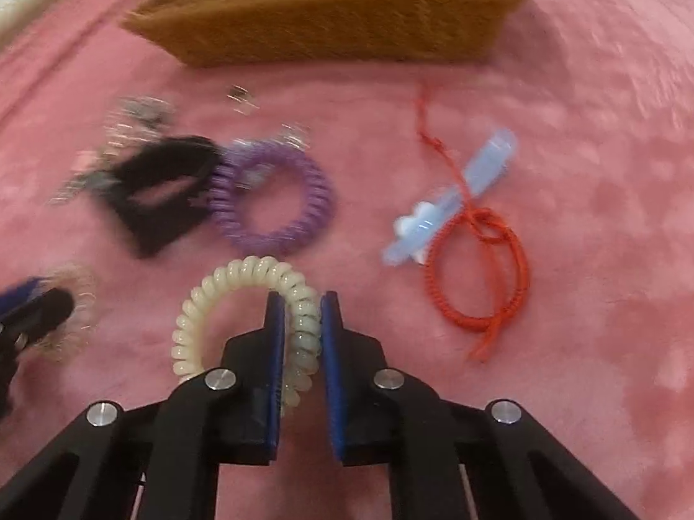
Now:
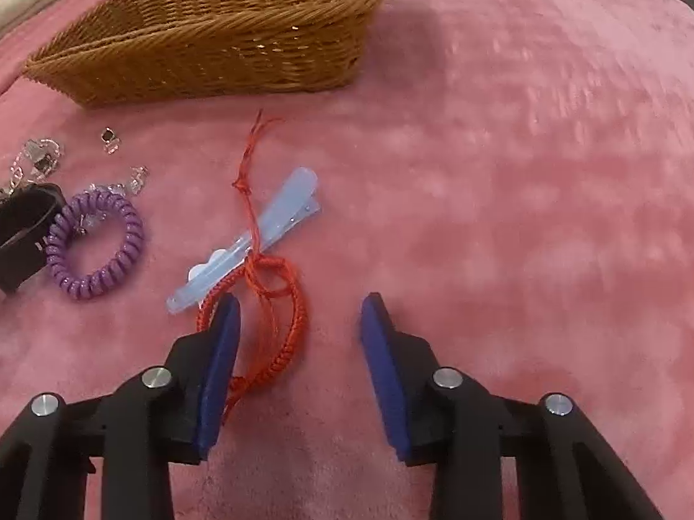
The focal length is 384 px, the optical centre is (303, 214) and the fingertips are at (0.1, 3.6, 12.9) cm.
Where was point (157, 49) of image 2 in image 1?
[301, 7]
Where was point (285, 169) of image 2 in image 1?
[463, 131]
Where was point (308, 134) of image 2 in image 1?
[471, 102]
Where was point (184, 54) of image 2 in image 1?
[331, 15]
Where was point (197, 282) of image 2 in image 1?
[410, 234]
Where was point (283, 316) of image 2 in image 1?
[504, 260]
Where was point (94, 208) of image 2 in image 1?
[256, 163]
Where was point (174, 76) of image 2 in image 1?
[311, 37]
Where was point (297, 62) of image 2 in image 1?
[451, 34]
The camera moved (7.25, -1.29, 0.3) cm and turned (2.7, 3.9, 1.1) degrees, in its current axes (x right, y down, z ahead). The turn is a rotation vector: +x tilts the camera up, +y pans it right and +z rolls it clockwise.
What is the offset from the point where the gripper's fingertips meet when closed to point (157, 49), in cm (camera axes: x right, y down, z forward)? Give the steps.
Same point in image 1: (301, 7)
Lens distortion: too large to triangulate
Depth: about 18.6 cm
Right of the camera: about -8.0 cm
Down from the camera: about -9.1 cm
Offset = (right, down, depth) - fingertips = (-8.0, -9.1, 18.6) - (0.1, 3.6, 12.9) = (-8.1, -12.7, 5.7) cm
Is that point where the fingertips would close? no
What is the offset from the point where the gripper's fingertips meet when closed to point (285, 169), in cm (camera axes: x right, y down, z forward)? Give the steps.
Same point in image 1: (463, 131)
Lens distortion: too large to triangulate
Depth: about 17.6 cm
Right of the camera = (x - centre x) * depth / focal length = (285 - 303) * 17.6 / 384 = -0.8 cm
Down from the camera = (y - centre y) * depth / focal length = (169 - 214) * 17.6 / 384 = -2.1 cm
Offset = (right, down, depth) - fingertips = (-0.8, -2.1, 17.6) - (0.1, 3.6, 12.9) = (-0.9, -5.7, 4.7) cm
Is that point where the fingertips would close? no
